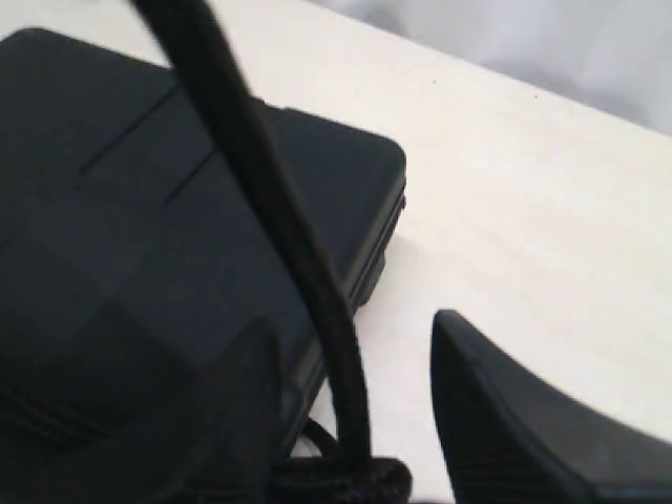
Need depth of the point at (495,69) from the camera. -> 16.4in
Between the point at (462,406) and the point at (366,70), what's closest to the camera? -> the point at (462,406)
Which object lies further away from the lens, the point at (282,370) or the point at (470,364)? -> the point at (282,370)
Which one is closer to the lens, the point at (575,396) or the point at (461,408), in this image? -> the point at (461,408)
